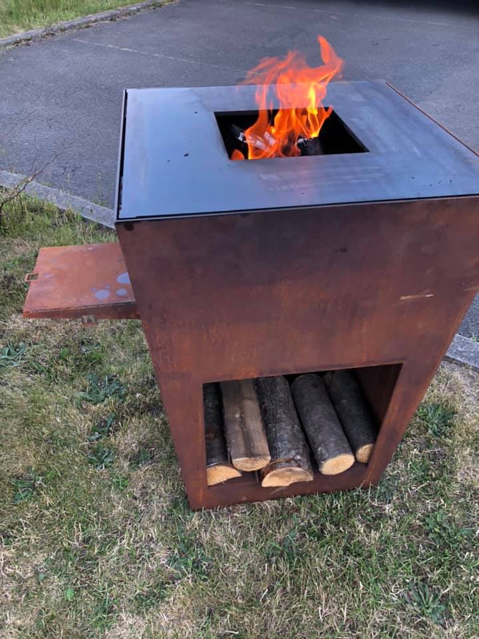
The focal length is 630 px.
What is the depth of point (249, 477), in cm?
137.9
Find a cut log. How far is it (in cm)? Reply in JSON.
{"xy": [283, 434], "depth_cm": 134.4}
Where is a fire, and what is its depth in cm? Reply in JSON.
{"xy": [291, 102], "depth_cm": 121.9}
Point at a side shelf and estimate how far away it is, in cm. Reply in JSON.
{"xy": [80, 283], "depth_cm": 108.6}
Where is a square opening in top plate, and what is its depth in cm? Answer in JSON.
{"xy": [316, 146], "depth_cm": 123.3}
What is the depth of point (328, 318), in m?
1.047
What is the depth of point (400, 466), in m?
1.486
